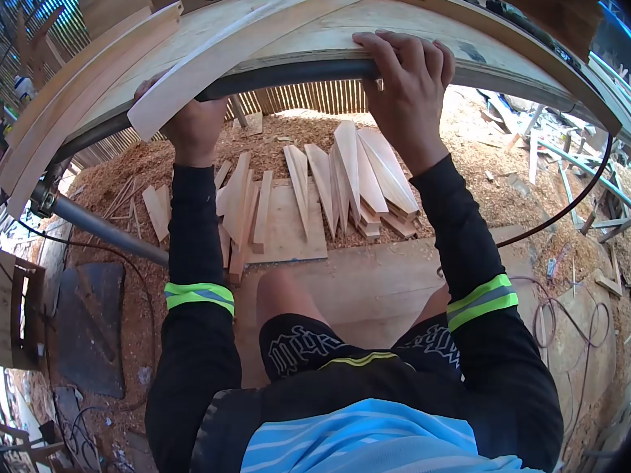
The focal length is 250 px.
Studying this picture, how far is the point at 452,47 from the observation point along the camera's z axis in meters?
0.19

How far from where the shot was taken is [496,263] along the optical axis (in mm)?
279

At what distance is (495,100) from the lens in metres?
1.58

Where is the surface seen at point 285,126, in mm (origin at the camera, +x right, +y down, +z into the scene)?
(-171, -646, 1368)

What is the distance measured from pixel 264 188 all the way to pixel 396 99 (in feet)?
3.26

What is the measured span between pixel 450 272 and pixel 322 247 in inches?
28.39

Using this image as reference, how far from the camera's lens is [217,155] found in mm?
1328

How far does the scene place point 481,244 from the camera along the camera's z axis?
0.896 ft

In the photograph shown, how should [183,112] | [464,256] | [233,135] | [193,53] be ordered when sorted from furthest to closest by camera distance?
1. [233,135]
2. [464,256]
3. [183,112]
4. [193,53]

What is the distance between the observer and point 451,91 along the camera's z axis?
5.321 feet

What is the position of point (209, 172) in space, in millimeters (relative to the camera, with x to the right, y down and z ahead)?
(-147, -89, 318)

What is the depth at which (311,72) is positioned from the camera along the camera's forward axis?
0.24 metres

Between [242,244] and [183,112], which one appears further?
[242,244]

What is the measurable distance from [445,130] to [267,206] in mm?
1180

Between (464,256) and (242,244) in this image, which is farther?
(242,244)

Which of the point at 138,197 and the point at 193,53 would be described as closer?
the point at 193,53

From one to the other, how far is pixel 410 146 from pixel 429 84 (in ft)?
0.24

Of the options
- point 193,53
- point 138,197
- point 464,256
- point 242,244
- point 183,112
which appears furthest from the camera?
point 138,197

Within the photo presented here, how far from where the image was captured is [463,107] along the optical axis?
161.9 cm

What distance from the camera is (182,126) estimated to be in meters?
0.25

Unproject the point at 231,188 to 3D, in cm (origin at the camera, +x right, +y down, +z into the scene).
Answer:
(-37.9, -21.6, 108.0)

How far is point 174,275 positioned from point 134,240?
27.4 centimetres

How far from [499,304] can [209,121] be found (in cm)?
43.1
